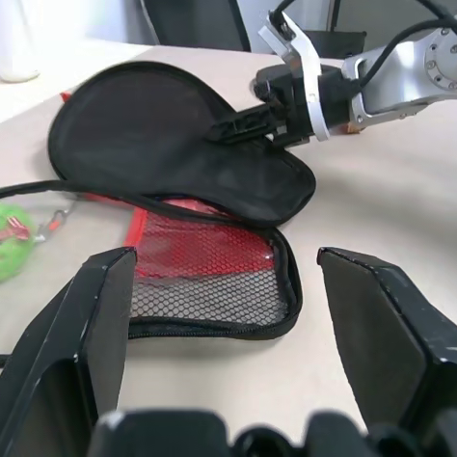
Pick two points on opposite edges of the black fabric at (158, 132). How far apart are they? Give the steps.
True span ≈ 26.4 cm
Endpoints: (61, 109), (307, 167)
Apparent span = √((307 - 61)² + (167 - 109)²) = 253 px
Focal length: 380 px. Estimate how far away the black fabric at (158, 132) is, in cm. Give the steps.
Depth = focal length · true span / apparent span = 380 · 26.4 / 253 = 39.7 cm
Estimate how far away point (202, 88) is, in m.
0.427
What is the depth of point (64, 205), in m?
0.340
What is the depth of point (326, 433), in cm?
5.4
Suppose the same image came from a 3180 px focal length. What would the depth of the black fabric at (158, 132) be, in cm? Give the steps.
Depth = focal length · true span / apparent span = 3180 · 26.4 / 253 = 331.8 cm
